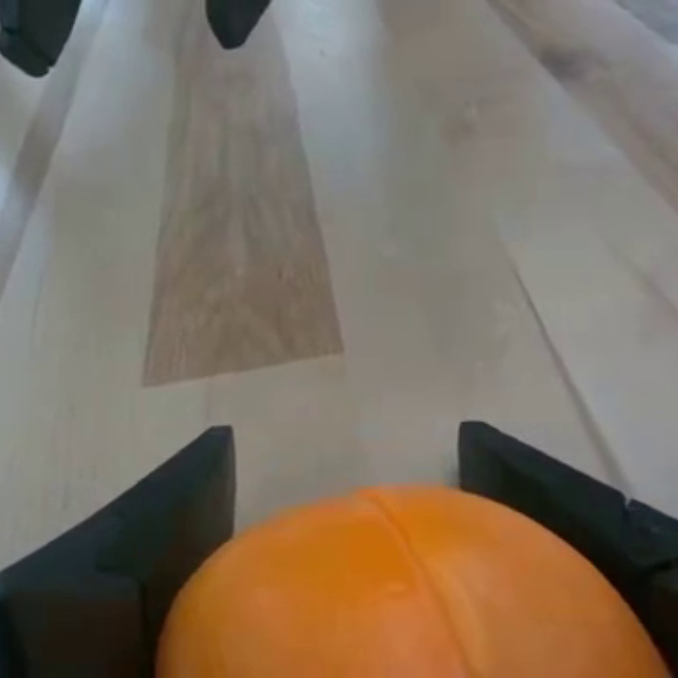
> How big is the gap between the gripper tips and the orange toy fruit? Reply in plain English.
5.4 cm, roughly.
